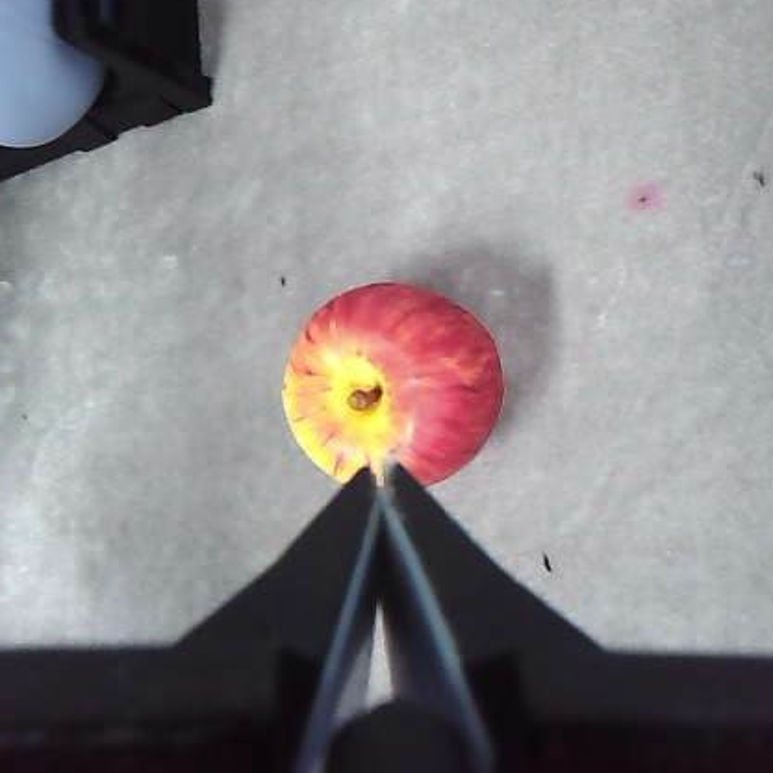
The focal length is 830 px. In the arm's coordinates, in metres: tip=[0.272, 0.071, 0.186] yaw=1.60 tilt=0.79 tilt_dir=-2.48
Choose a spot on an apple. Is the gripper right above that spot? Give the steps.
Apple: pixel (393, 375)
Spot straight below the gripper: (650, 513)
Offset right in the image ≈ -0.062 m
Offset up in the image ≈ 0.041 m
Image right, in the arm's axes = (cos(yaw), sin(yaw)) = (cos(1.60), sin(1.60)) = (-0.029, 1.000)
Image up, in the arm's axes = (-sin(yaw), cos(yaw)) = (-1.000, -0.029)
Move = offset right · image right + offset up · image up = -0.062 · (-0.029, 1.000) + 0.041 · (-1.000, -0.029) = (-0.039, -0.063) m
Goal = tip + move = (0.272, 0.071) + (-0.039, -0.063) = (0.233, 0.008) m
Distance to move = √((-0.039)² + (-0.063)²) = 0.074 m
Lined up (within 0.02 m)? 0.074 ≥ 0.02, so no
